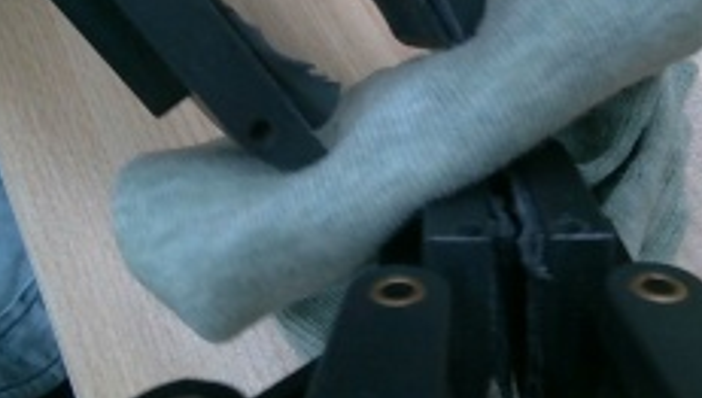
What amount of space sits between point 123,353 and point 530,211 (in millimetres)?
92

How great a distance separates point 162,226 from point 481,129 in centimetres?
3.6

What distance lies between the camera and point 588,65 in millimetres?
70

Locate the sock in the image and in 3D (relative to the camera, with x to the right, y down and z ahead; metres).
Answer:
(430,138), at (0.009, -0.007, 0.071)

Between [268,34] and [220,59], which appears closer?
[220,59]

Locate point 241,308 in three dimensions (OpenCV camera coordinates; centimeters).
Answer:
(-1.2, 1.2, 7.8)

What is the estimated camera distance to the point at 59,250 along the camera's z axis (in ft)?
0.47

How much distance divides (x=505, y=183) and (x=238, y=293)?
33 millimetres

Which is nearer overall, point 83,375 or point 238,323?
point 238,323

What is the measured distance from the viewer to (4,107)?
0.514 ft

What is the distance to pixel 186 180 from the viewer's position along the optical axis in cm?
7.8

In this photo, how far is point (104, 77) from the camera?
0.500ft

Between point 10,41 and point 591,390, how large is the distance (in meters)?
0.15

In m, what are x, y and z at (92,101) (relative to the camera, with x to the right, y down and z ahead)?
(-0.056, -0.022, 0.151)

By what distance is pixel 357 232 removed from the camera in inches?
2.92

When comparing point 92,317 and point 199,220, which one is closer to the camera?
point 199,220

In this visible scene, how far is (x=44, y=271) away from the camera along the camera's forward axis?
0.14m

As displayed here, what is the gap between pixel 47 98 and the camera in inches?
6.09
